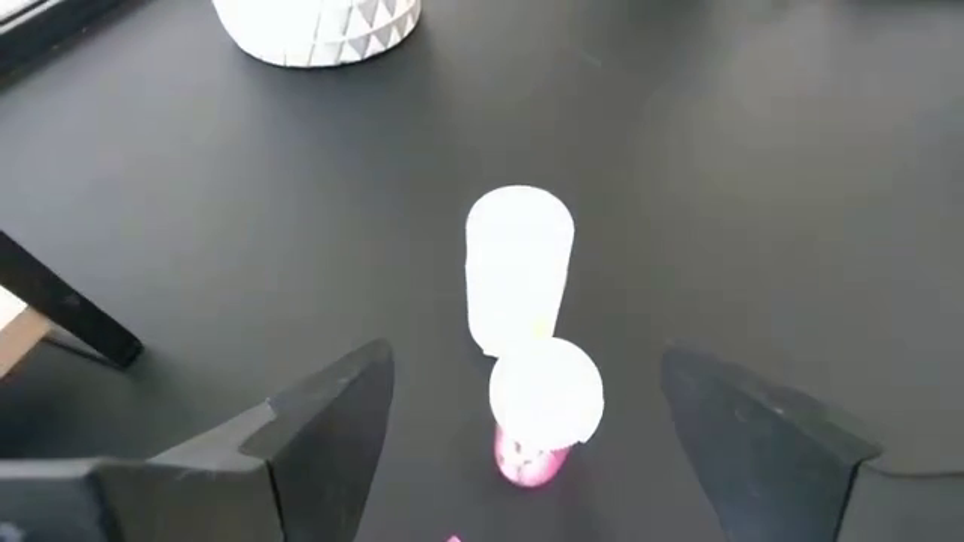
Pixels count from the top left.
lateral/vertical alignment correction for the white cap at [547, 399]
The move is 0.4 cm right and 0.9 cm down.

